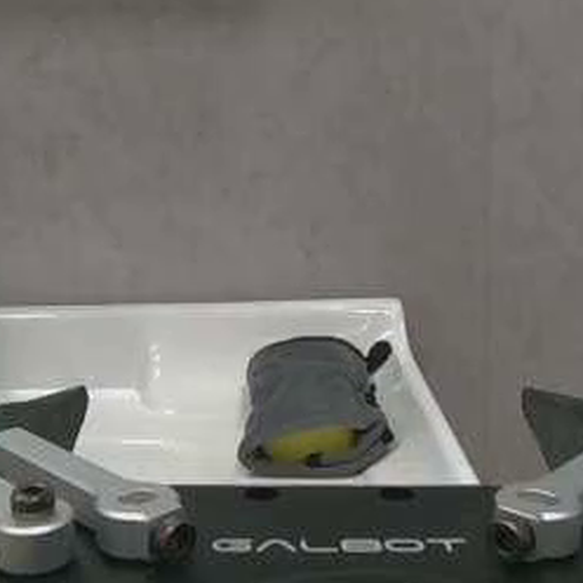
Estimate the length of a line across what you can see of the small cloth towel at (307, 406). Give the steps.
Physical span ≈ 8.9 cm
Endpoints: (250, 406), (377, 406)
Span in the image = 377 - 250 = 127 px
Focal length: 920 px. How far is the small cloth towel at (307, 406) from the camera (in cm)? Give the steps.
Depth = focal length * physical span / span in the image = 920 * 8.9 / 127 = 64.5 cm
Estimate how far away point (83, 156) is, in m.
0.789
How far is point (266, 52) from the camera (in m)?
0.782
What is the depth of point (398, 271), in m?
0.815
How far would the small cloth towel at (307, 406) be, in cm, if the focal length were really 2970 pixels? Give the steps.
Depth = focal length * physical span / span in the image = 2970 * 8.9 / 127 = 208.1 cm
